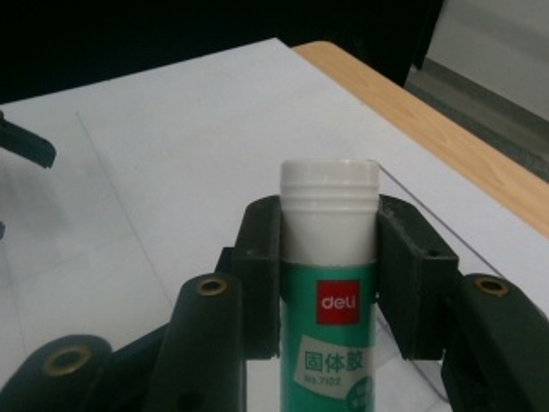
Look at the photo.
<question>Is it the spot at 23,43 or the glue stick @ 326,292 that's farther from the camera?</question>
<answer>spot at 23,43</answer>
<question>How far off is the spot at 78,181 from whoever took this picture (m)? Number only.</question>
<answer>0.349</answer>
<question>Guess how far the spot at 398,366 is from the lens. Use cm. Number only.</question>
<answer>24.0</answer>
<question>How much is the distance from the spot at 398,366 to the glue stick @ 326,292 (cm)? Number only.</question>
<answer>19.9</answer>
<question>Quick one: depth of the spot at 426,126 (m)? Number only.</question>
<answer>0.453</answer>
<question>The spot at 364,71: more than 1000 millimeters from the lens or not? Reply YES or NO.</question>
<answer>NO</answer>
